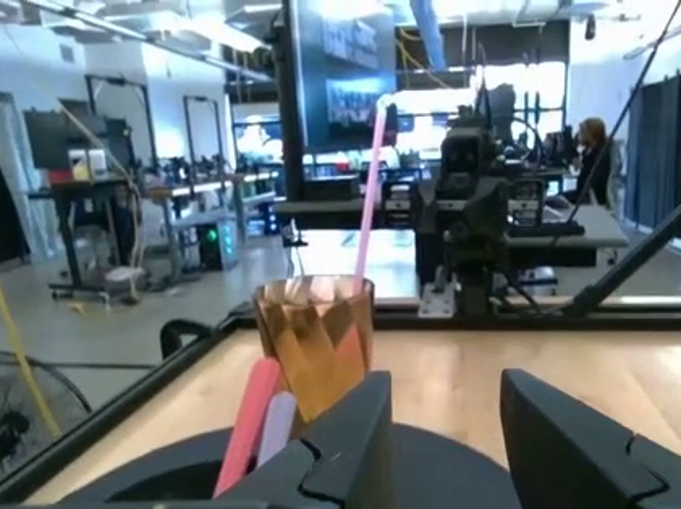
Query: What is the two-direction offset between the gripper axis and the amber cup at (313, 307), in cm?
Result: 6.6 cm to the left / 7.2 cm down
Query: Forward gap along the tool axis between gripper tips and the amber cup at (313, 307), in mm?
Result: 233 mm
